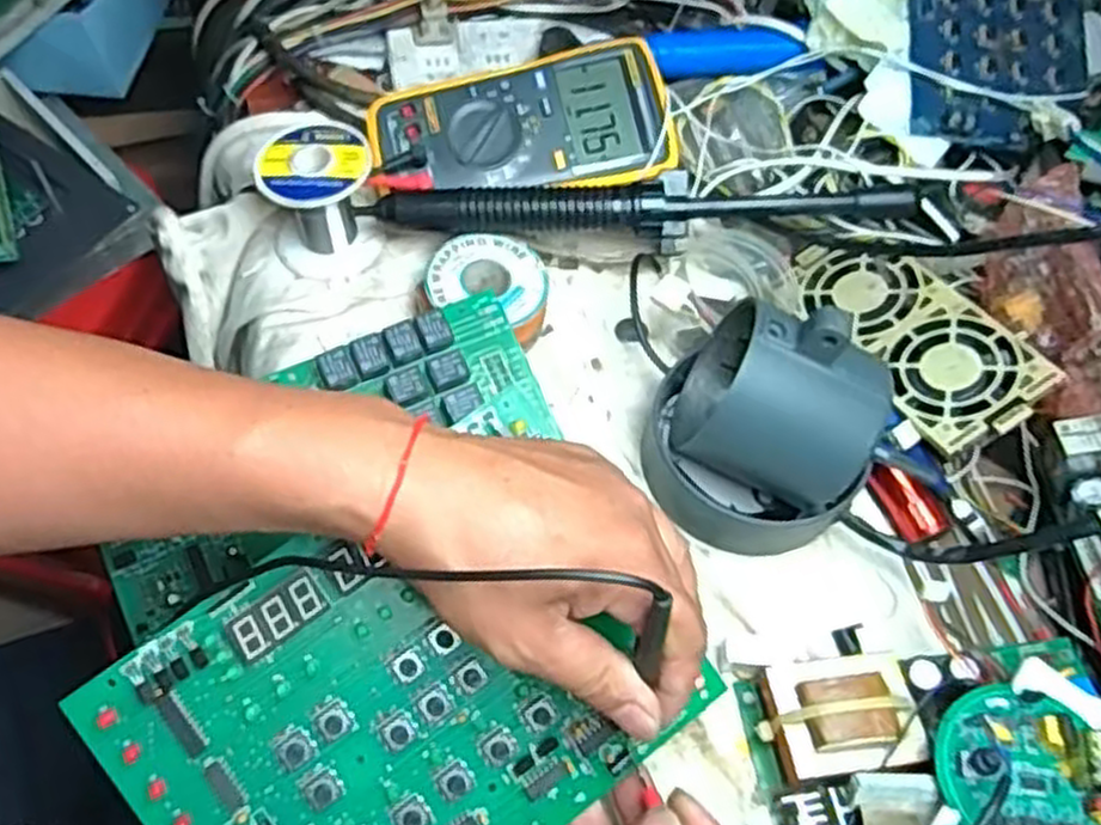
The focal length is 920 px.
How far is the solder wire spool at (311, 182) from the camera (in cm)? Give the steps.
Endpoints: (316, 125), (317, 255)
True span ≈ 7.6 cm
Span in the image = √((317 − 316)² + (255 − 125)²) = 130 px
Distance from the camera = focal length × true span ÷ span in the image = 920 × 7.6 ÷ 130 = 53.8 cm
